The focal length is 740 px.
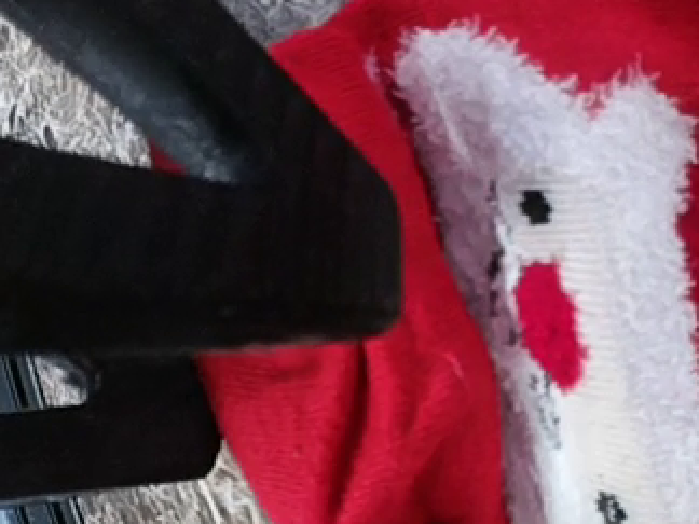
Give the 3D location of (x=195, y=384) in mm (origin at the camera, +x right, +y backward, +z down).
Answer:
(-18, -86, 14)

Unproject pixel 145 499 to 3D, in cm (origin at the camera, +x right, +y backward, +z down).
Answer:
(-4.3, -14.4, 4.9)

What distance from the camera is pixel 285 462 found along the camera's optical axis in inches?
2.81

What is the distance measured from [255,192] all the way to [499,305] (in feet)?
0.099

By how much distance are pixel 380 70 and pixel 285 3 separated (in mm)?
31

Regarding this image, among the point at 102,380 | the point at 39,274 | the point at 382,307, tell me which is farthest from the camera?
the point at 102,380

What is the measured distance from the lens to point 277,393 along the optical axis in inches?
2.88

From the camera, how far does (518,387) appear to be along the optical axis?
0.071 meters

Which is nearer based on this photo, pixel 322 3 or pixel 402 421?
pixel 402 421

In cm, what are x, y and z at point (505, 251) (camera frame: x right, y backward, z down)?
(1.5, -7.0, -0.1)

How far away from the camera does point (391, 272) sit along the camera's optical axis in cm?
6.1

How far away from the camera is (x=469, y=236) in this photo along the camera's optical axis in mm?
74

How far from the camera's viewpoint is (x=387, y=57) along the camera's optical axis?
0.252 ft

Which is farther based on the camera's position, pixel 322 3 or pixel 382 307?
pixel 322 3

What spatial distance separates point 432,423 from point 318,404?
0.036ft

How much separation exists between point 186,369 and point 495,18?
5.2cm

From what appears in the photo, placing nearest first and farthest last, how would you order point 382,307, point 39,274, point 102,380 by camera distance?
point 39,274 → point 382,307 → point 102,380

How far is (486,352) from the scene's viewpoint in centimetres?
7.3

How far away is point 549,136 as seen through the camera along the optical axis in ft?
0.214

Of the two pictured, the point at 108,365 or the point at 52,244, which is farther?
the point at 108,365

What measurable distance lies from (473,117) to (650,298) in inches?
0.96

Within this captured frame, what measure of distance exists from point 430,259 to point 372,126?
0.015m

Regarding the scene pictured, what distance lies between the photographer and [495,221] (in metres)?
0.071
